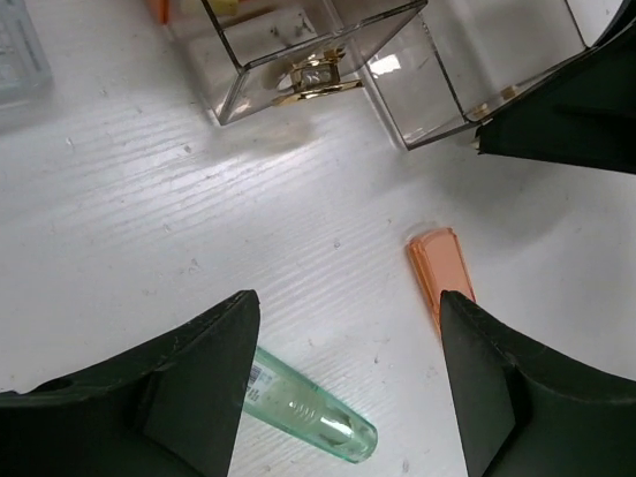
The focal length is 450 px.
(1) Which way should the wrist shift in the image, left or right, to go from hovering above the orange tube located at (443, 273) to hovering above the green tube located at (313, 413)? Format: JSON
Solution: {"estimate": "left"}
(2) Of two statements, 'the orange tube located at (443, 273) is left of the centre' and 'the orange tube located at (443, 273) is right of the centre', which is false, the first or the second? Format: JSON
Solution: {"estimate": "the first"}
